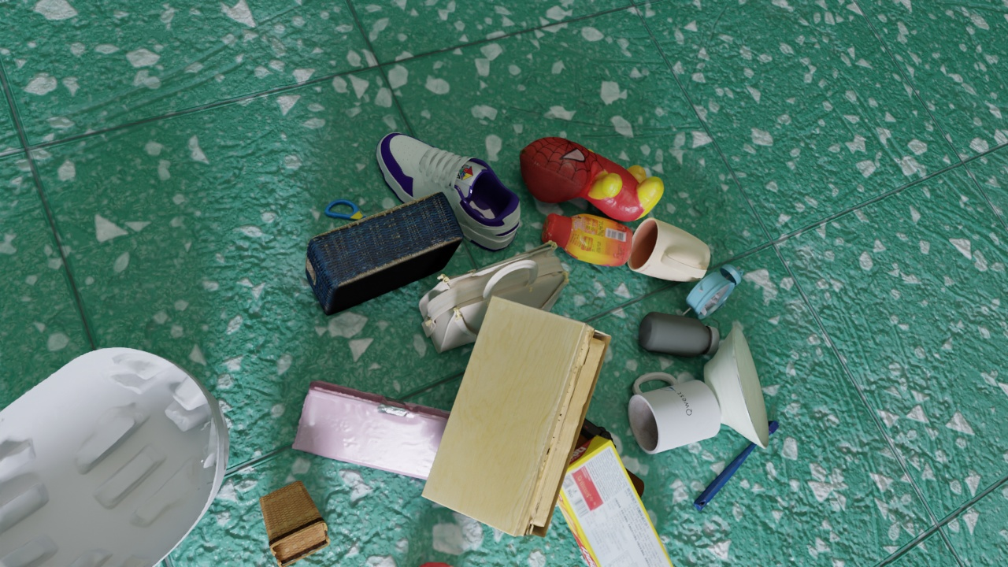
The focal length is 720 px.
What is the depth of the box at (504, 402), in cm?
86.3
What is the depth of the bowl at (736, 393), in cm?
103.8
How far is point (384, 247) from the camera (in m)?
0.92
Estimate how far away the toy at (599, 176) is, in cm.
109.2
